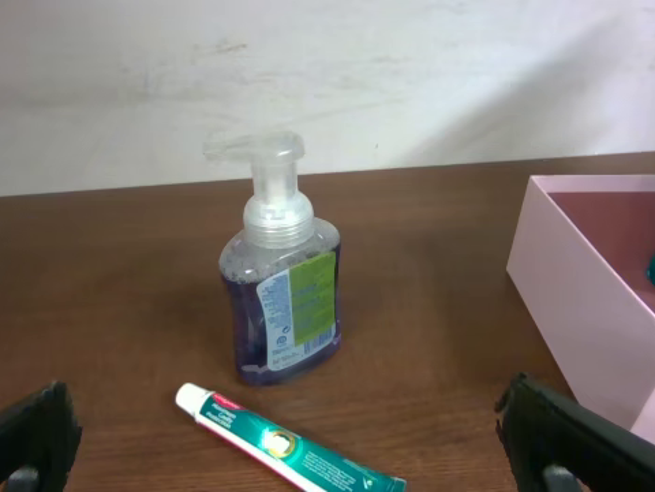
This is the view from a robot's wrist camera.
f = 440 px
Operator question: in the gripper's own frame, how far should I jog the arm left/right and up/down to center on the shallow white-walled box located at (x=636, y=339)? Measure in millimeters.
Right: 170 mm / down: 65 mm
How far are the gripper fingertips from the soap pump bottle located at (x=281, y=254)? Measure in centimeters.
16.3 cm
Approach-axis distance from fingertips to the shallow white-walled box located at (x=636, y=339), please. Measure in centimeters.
10.4 cm
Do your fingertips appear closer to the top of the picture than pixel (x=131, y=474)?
Yes
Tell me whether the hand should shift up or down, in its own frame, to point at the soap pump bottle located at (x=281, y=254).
Down
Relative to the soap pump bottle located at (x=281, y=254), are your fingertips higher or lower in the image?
Lower
